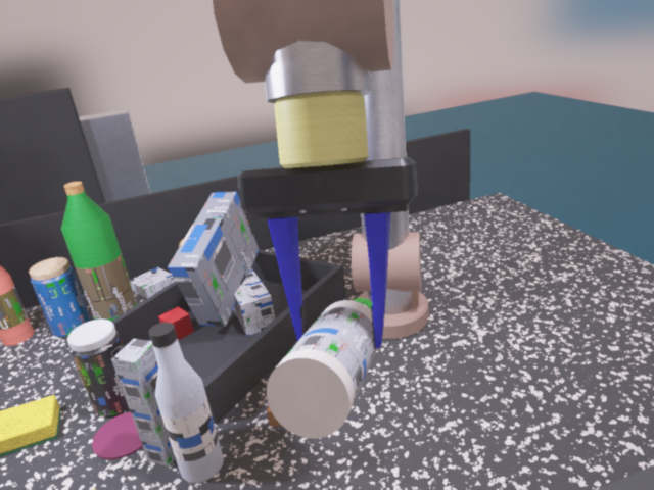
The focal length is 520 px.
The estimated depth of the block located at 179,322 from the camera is 100 centimeters.
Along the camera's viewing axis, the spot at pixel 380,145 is 85 centimeters out.
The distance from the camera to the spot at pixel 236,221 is 102 centimeters.
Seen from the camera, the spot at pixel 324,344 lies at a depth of 37 centimeters.
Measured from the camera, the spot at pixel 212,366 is 92 centimeters away.
